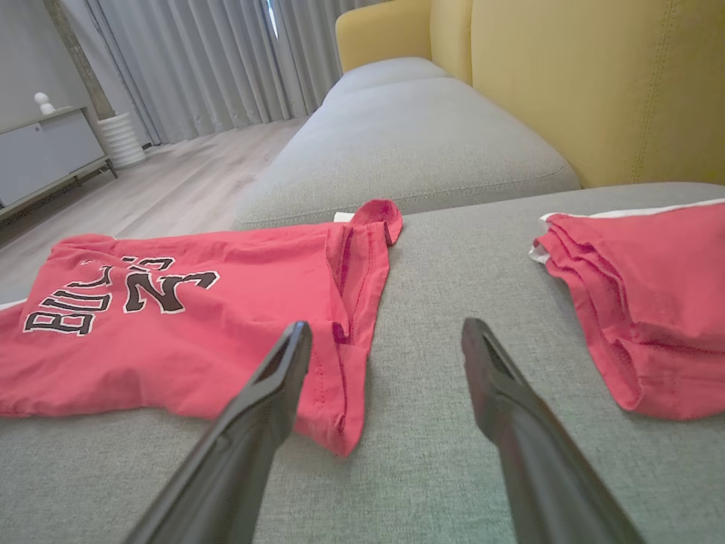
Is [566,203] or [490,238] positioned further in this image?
[566,203]

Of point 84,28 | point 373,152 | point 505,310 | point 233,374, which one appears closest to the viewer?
point 233,374

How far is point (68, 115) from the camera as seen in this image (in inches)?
94.46

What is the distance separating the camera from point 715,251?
0.591 feet

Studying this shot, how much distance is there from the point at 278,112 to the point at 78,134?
1.552m

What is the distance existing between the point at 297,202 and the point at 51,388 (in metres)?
0.408

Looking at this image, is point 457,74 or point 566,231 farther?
point 457,74

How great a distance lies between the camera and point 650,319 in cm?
15.8

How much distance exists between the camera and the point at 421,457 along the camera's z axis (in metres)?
0.160

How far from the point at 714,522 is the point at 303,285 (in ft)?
0.833

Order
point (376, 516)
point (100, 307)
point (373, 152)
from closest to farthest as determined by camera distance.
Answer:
point (376, 516), point (100, 307), point (373, 152)

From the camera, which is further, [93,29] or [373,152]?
[93,29]

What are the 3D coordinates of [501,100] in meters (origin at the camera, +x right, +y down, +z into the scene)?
(0.369, -0.453, 1.002)

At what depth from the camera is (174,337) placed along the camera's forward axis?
245 millimetres

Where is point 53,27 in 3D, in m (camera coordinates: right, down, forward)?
(-2.205, -1.744, 2.774)

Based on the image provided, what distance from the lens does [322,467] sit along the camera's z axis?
165mm

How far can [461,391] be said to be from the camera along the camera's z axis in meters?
0.184

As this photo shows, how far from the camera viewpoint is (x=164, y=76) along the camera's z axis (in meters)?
3.359

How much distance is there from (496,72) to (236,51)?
9.528 ft

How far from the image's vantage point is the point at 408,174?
22.63 inches

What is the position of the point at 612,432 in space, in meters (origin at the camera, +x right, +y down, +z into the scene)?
(0.111, 0.071, 0.153)

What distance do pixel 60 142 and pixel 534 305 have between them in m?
2.925

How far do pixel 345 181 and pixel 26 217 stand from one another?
2.687m
